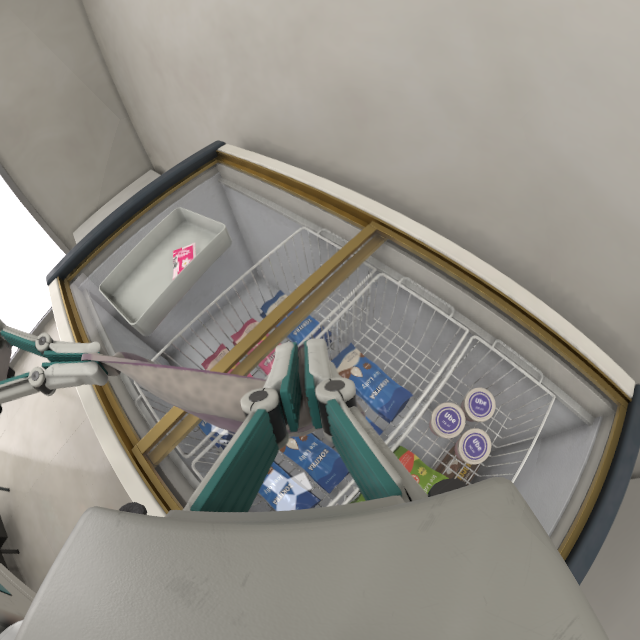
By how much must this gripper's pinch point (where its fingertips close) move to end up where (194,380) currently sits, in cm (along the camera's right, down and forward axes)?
(-7.0, 1.0, 0.5)

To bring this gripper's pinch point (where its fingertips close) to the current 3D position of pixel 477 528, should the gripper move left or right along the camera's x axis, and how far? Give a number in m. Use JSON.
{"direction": "right", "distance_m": 0.035}

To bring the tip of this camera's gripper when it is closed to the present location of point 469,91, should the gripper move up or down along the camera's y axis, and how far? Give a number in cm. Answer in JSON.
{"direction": "up", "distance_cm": 36.9}

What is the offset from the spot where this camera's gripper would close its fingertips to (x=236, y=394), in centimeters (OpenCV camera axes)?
(-4.1, 1.6, 0.1)

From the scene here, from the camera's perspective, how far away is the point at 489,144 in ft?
1.162

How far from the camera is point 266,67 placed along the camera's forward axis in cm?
51.2

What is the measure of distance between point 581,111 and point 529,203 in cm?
18.6

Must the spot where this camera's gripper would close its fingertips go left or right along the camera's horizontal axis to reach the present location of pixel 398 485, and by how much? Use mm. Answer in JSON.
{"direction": "right", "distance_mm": 31}

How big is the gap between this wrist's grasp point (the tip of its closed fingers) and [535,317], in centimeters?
44.5

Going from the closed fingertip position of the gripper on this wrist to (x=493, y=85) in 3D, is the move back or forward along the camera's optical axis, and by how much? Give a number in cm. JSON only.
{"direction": "forward", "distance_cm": 10.4}

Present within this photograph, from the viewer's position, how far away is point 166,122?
3.529ft

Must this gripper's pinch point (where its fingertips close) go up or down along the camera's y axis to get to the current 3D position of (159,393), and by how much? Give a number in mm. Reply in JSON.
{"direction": "down", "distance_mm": 22}

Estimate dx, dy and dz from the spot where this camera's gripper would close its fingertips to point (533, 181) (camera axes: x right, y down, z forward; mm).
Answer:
(341, -244, 171)

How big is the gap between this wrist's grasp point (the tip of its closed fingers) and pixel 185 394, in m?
0.079

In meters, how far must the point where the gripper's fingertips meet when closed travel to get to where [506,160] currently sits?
0.450

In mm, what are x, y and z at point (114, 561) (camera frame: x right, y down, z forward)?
(-39, 45, 33)

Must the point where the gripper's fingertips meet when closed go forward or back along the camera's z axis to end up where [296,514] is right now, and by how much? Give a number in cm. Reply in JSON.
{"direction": "back", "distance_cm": 11.8}

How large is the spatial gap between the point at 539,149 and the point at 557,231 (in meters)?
0.141

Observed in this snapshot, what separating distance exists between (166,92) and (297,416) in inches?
54.64

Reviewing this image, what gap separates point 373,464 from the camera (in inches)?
3.04
